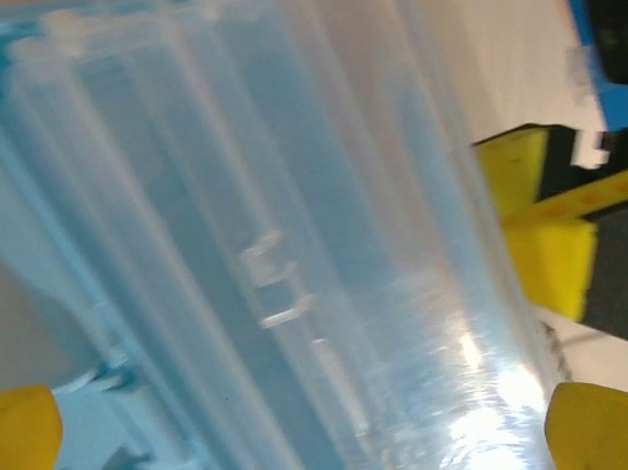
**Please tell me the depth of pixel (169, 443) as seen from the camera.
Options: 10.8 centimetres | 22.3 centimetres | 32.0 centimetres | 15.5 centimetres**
15.5 centimetres

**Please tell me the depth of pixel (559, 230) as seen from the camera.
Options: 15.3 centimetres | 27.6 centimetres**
15.3 centimetres

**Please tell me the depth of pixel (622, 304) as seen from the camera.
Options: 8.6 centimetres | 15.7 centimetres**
15.7 centimetres

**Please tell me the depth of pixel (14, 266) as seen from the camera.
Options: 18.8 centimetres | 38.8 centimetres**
18.8 centimetres

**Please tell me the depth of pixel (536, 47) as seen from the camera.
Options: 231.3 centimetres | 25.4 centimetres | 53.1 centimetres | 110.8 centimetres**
53.1 centimetres

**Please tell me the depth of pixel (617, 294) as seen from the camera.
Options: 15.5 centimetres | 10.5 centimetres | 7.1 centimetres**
15.5 centimetres

